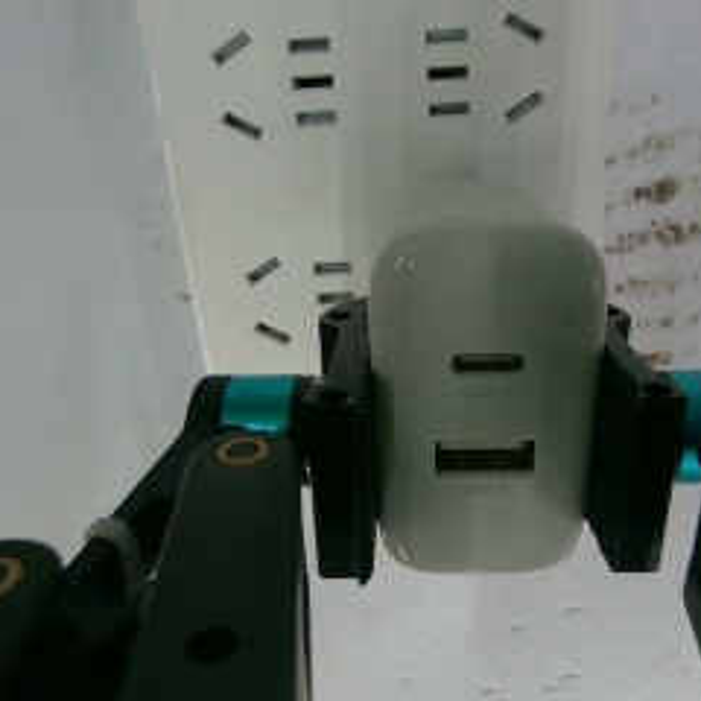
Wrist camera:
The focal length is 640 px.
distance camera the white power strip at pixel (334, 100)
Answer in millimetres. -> Around 117 millimetres.
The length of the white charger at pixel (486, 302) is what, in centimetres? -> Probably 7.1 centimetres.
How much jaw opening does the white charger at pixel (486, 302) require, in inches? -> 1.3 inches wide.
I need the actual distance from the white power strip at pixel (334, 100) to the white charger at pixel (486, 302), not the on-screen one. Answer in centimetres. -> Somewhere around 5.5 centimetres.
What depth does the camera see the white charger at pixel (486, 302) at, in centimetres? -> Close to 8.9 centimetres.
